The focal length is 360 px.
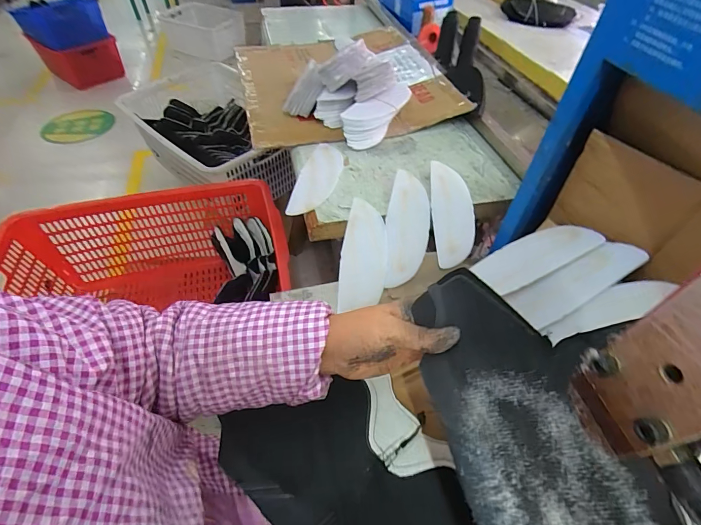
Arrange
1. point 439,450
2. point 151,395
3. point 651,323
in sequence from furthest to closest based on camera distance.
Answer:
point 439,450 → point 151,395 → point 651,323

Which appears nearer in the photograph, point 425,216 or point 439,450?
point 439,450

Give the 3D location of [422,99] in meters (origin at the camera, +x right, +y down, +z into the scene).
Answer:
(0.168, -0.380, 0.845)

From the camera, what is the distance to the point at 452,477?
384mm

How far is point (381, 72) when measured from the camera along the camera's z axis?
0.77 m

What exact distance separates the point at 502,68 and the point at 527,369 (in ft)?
3.04

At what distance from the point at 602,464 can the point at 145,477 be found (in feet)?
1.03

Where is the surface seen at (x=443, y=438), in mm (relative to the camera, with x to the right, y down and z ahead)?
(106, 200, 413)

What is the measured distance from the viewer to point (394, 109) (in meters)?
0.75

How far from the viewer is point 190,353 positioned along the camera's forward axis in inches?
12.98

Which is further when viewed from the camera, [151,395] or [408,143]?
[408,143]

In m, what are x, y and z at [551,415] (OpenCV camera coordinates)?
(0.142, 0.108, 0.258)

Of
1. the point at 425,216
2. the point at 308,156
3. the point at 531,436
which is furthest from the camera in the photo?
the point at 308,156

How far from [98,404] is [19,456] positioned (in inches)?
2.33

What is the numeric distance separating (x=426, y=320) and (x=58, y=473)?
257mm

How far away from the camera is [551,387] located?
0.27 m

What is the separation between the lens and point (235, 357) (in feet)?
1.06

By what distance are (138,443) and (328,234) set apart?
0.40 meters

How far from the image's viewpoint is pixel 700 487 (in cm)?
12.5

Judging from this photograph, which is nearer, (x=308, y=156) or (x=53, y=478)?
(x=53, y=478)

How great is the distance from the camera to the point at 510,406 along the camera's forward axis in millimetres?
267

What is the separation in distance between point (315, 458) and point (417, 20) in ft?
4.12

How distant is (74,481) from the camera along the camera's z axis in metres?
0.20
